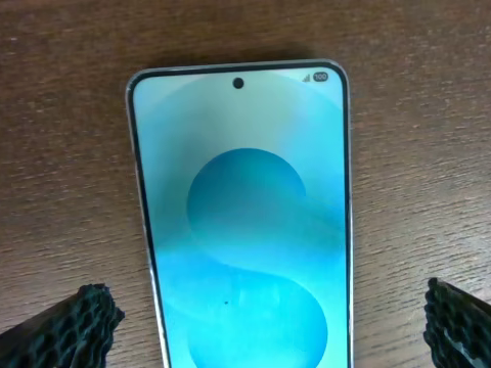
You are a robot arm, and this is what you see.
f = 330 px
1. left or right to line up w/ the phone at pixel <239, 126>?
left
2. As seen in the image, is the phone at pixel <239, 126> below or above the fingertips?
above
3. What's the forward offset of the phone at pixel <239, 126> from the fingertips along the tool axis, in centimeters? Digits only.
3.4
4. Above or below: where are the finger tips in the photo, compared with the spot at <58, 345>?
above
